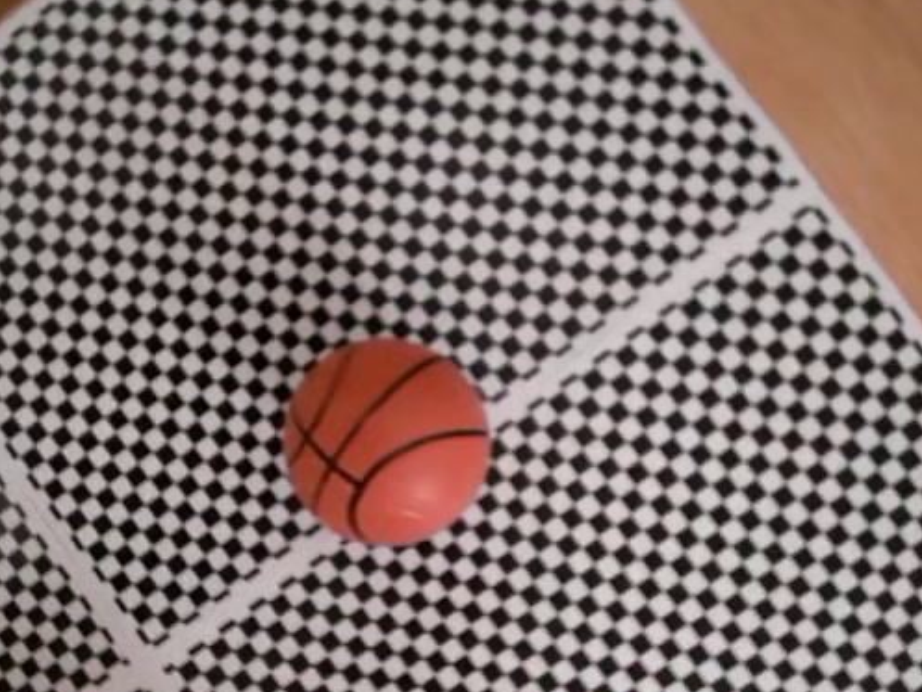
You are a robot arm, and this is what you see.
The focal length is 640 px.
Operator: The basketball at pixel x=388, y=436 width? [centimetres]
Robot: approx. 5.8 centimetres
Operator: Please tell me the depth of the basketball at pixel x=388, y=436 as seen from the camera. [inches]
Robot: approx. 6.7 inches
